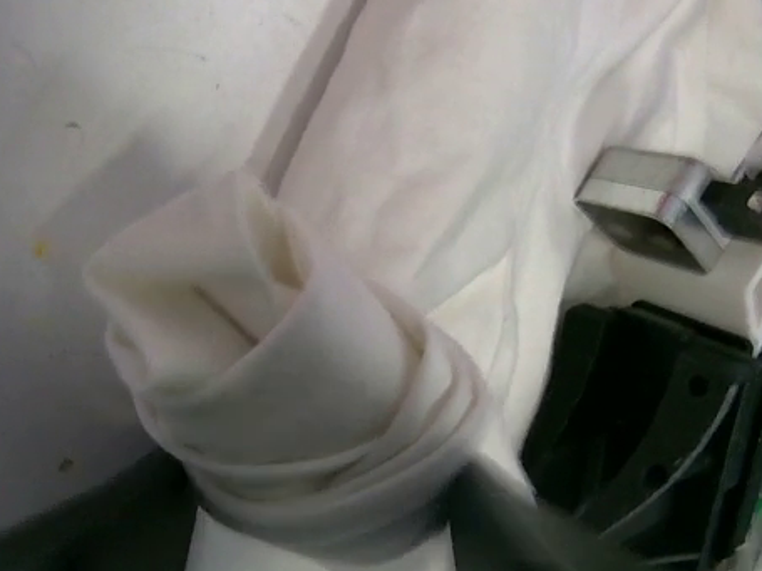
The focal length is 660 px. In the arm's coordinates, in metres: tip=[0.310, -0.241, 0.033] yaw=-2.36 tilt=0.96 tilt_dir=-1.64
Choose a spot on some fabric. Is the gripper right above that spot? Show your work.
Fabric: pixel (314, 342)
Going straight down, the gripper lands at: (321, 453)
Gap right in the image ≈ -0.028 m
Gap up in the image ≈ 0.037 m
Image right, in the arm's axes = (cos(yaw), sin(yaw)) = (cos(-2.36), sin(-2.36)) = (-0.710, -0.704)
Image up, in the arm's axes = (-sin(yaw), cos(yaw)) = (0.704, -0.710)
Move = gap right × image right + gap up × image up = -0.028 × (-0.710, -0.704) + 0.037 × (0.704, -0.710) = (0.046, -0.007) m
New position = tip + move = (0.310, -0.241) + (0.046, -0.007) = (0.356, -0.248) m
Distance to move = √(0.046² + (-0.007)²) = 0.047 m
Lined up (within 0.02 m)? 0.047 ≥ 0.02, so no
